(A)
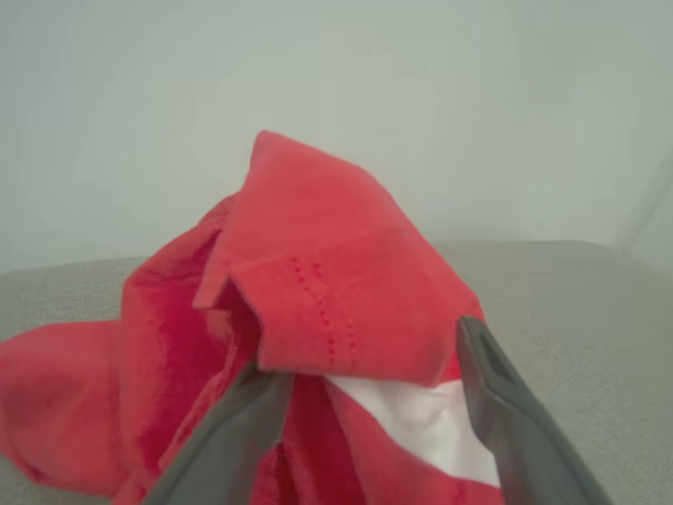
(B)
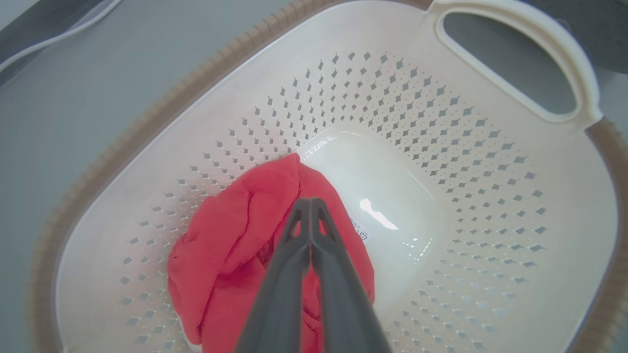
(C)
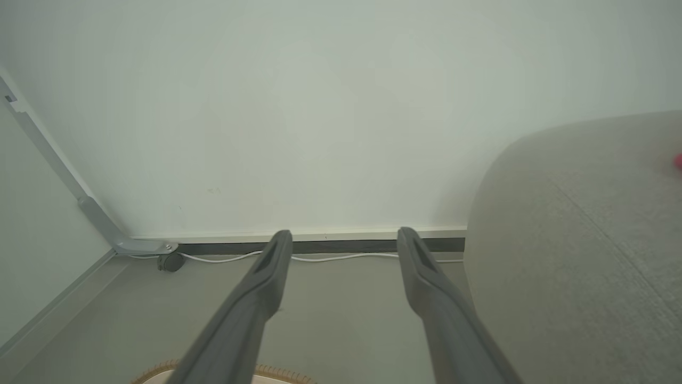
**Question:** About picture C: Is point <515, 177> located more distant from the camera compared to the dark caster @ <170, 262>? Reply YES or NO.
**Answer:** NO

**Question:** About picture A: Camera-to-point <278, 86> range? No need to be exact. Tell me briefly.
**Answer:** I'd estimate 49 cm.

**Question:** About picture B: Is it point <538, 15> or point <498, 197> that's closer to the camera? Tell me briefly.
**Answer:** Point <538, 15>.

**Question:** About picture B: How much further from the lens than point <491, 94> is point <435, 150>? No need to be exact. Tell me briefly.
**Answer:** 6 cm, approximately.

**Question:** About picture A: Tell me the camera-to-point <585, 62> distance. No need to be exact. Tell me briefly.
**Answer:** Looks like 62 cm.

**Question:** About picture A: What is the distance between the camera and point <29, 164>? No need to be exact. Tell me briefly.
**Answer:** It's about 43 cm away.

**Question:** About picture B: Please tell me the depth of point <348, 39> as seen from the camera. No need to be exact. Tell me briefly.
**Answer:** It's about 18 cm away.

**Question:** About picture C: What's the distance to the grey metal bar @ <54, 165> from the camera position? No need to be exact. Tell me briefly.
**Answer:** 64 cm.

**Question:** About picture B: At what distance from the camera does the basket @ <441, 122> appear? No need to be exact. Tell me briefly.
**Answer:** The camera is 18 cm from the basket @ <441, 122>.

